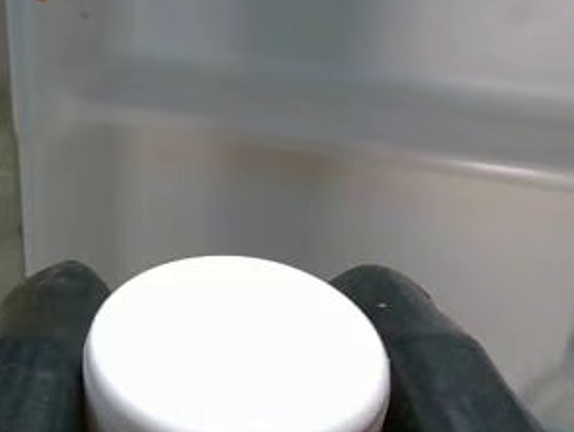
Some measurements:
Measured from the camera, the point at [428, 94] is 14.5 inches away.
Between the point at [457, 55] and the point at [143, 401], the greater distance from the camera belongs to the point at [457, 55].
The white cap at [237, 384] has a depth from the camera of 2.7 inches.
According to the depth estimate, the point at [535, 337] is 16.5 inches from the camera.
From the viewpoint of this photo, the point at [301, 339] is 2.9 inches away.
